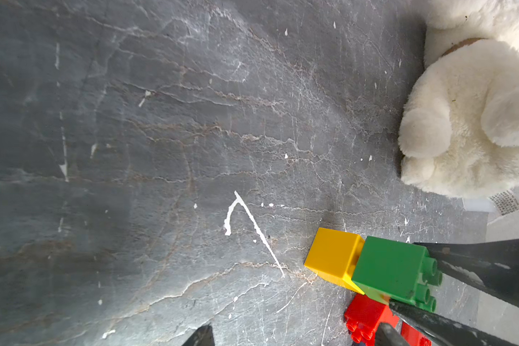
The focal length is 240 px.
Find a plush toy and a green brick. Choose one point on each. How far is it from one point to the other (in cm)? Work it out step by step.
Plush toy: pixel (494, 100), depth ≈ 21.4 cm
Green brick: pixel (396, 271), depth ≈ 14.7 cm
Gap across the image ≈ 17.0 cm
Depth gap = 21.4 - 14.7 = 6.7 cm
Total distance = √(gap across the image² + depth gap²) = √(17.0² + 6.7²) = 18.3 cm
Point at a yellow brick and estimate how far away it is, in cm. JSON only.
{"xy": [336, 246], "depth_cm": 18.1}
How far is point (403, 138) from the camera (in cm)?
24.5
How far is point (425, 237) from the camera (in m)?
0.36
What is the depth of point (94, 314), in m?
0.10
